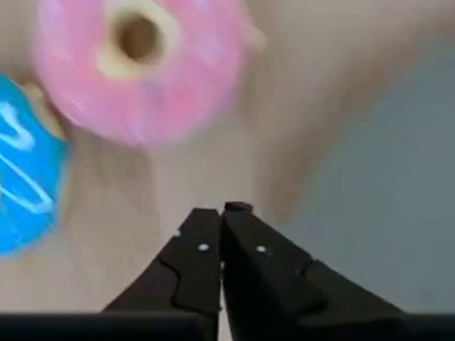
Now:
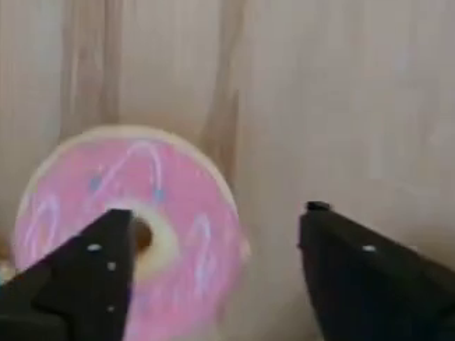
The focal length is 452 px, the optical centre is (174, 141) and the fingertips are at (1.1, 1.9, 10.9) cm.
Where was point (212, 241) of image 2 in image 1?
[214, 15]
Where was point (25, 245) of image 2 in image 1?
[42, 56]
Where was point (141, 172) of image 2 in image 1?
out of view
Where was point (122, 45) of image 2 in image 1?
out of view
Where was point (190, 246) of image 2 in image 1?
[190, 22]
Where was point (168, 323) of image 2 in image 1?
[186, 110]
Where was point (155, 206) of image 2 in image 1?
out of view
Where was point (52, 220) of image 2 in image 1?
[60, 24]
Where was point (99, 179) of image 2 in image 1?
out of view
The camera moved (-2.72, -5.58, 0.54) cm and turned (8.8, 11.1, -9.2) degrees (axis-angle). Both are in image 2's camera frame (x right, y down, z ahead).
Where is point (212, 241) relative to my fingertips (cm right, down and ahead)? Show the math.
In image 1: (214, 15)
Lens distortion: small
With the camera's turn undone = (214, 15) rotated by (-8.8, -11.1, 9.2) degrees = (140, 88)
Disparity in y = 88 − 241 = -153 px
Pixels from centre = 88 − 141 = -53 px
Depth = (focal length × move down − pixels from centre × move ahead) / disparity = (452 × (-5.58) − (-53) × 0.54) / (-153) = (-2522.16 − (-28.62)) / (-153) = -2493.54 / (-153) = 16.3 cm
Right of the camera = (x − centre x) × depth / focal length = (212 − 174) × 16.3 / 452 = 1.4 cm
Down from the camera = (y − centre y) × depth / focal length = (241 − 141) × 16.3 / 452 = 3.6 cm
Offset = (right, down, depth) − fingertips = (1.4, 3.6, 16.3) − (1.1, 1.9, 10.9) = (0.3, 1.7, 5.4) cm
Would the fingertips close on that exact spot? no
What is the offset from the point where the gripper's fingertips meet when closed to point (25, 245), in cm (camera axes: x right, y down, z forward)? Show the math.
In image 1: (42, 56)
Lens distortion: small
With the camera's turn undone = (42, 56) rotated by (-8.8, -11.1, 9.2) degrees = (-45, 94)
Disparity in y = 94 − 245 = -151 px
Pixels from centre = 94 − 141 = -47 px
Depth = (focal length × move down − pixels from centre × move ahead) / disparity = (452 × (-5.58) − (-47) × 0.54) / (-151) = (-2522.16 − (-25.38)) / (-151) = -2496.78 / (-151) = 16.5 cm
Right of the camera = (x − centre x) × depth / focal length = (25 − 174) × 16.5 / 452 = -5.4 cm
Down from the camera = (y − centre y) × depth / focal length = (245 − 141) × 16.5 / 452 = 3.8 cm
Offset = (right, down, depth) − fingertips = (-5.4, 3.8, 16.5) − (1.1, 1.9, 10.9) = (-6.5, 1.9, 5.6) cm
Would the fingertips close on that exact spot? no
